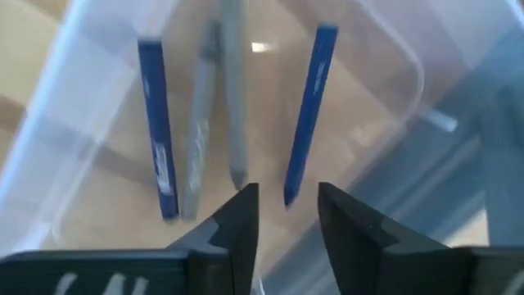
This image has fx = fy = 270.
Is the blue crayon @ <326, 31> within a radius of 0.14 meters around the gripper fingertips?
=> Yes
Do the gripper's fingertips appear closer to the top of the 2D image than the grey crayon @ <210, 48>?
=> No.
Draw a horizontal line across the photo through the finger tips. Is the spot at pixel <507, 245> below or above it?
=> The spot at pixel <507, 245> appears below the finger tips in the photo.
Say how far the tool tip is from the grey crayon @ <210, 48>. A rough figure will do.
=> Close to 7 centimeters.
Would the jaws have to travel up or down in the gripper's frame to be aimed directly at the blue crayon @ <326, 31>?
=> It's up in the gripper's frame.
